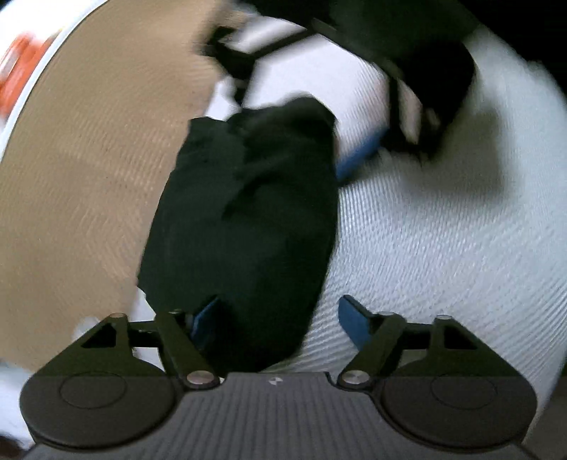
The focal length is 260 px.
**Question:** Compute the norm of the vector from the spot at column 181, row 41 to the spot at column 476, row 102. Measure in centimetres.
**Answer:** Around 56.1 centimetres, point to point.

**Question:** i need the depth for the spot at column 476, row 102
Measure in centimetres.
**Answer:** Maybe 13.2 centimetres.

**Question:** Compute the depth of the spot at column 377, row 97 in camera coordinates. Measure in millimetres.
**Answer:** Depth: 198 millimetres.

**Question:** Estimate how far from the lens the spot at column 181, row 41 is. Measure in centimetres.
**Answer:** 42.1 centimetres from the camera.

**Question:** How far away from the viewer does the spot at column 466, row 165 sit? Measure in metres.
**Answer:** 0.131 metres.

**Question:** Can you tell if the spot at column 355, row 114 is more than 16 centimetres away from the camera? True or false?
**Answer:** True

